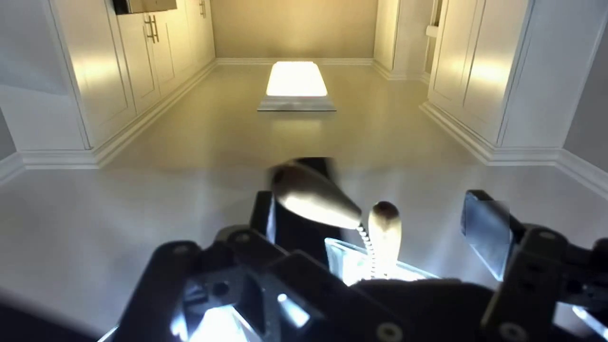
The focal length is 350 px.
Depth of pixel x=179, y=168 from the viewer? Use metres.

Approximately 1.58 m

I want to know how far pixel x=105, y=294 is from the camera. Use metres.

Approximately 0.90 m

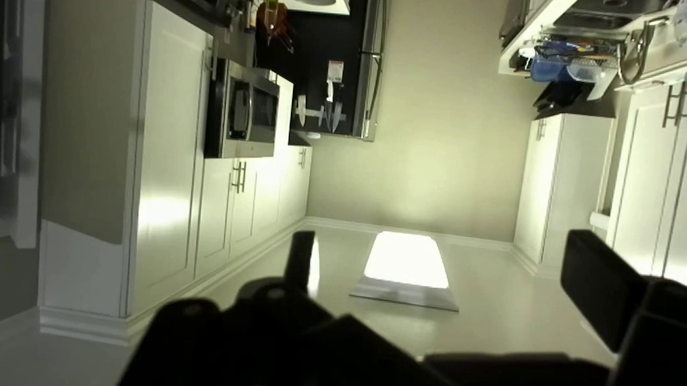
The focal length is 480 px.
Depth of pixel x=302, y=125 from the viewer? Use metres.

Approximately 3.62 m

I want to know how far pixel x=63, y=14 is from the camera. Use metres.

Approximately 1.57 m

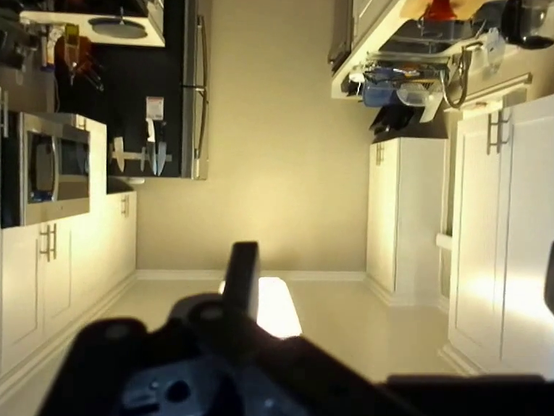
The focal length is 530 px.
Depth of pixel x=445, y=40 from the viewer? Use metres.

Approximately 2.98 m

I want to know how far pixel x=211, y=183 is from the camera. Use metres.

Approximately 4.35 m

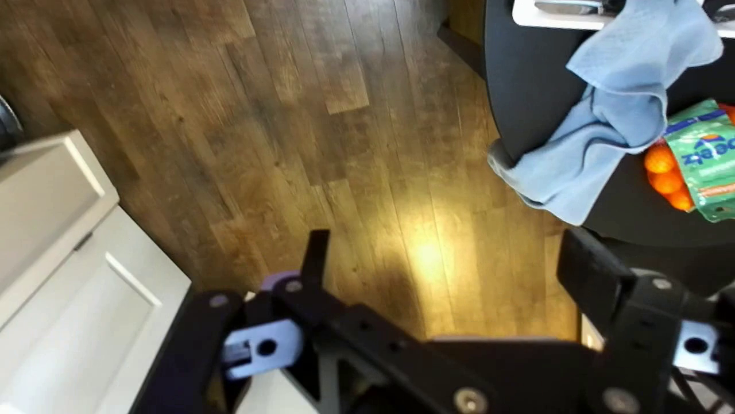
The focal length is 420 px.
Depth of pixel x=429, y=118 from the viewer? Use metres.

Approximately 1.66 m

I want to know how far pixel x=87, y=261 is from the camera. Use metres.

Approximately 1.55 m

